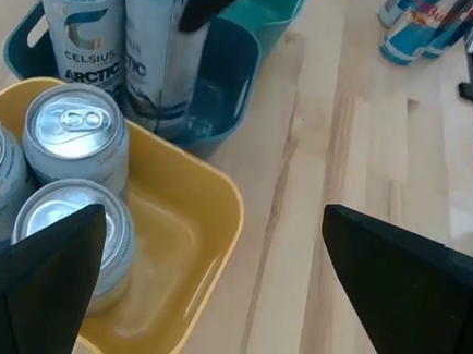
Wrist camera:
**Question:** When listing objects in order starting from the image's right edge, does the silver soda can at (x=76, y=130) come before or after the gripper?
**Answer:** After

**Question:** On which side of the silver soda can at (x=76, y=130), right or left as the camera sees it, should a brace go so it doesn't tip when the gripper pulls it sideways?
**Answer:** Right

